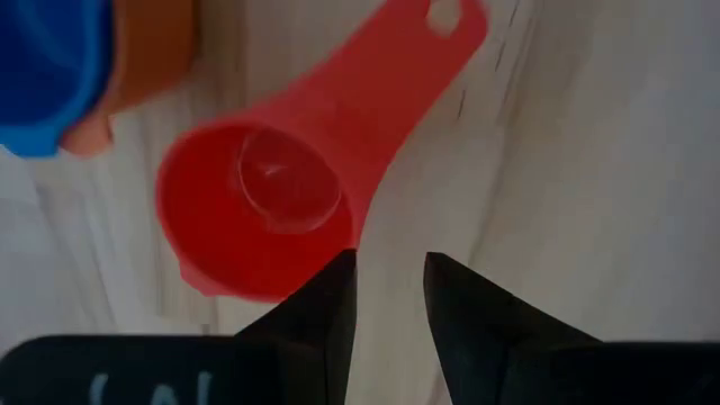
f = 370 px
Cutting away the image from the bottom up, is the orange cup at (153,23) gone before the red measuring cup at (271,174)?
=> no
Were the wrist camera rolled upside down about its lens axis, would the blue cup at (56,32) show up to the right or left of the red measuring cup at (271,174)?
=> right
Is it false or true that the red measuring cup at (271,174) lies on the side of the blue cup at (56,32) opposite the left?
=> true
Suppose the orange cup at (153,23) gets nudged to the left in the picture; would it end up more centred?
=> no
